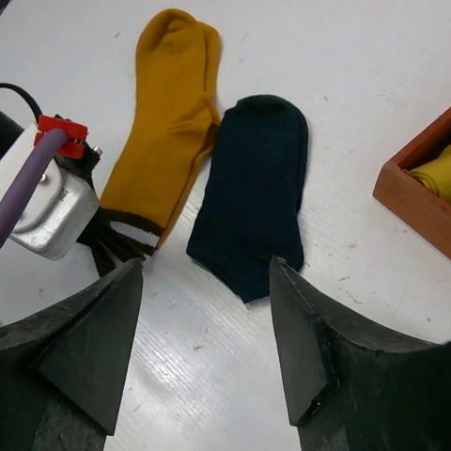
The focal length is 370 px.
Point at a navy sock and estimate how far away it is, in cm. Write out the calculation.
Position in the image: (245, 223)
Endpoints: (206, 185), (298, 209)
Apparent span = sqrt((298 - 206)^2 + (209 - 185)^2) = 95 px
Actual span ≈ 8.4 cm
Depth = focal length * actual span / apparent span = 370 * 8.4 / 95 = 32.7 cm
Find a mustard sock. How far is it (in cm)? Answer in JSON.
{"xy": [173, 133], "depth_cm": 36.4}
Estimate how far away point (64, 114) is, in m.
0.424
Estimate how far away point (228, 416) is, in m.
0.264
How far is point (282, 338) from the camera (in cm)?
11.8
